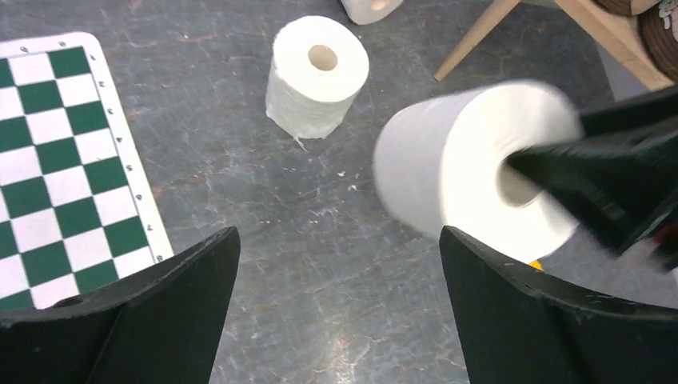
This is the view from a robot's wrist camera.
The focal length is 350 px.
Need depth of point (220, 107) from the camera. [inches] 17.7 in, roughly.
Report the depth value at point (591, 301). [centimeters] Maybe 7.3 cm.
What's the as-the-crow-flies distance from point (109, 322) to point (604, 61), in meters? Looks like 0.933 m.
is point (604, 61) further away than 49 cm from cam Yes.
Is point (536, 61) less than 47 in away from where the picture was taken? Yes.
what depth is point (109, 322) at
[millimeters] Point (109, 322) sits about 66 mm away.
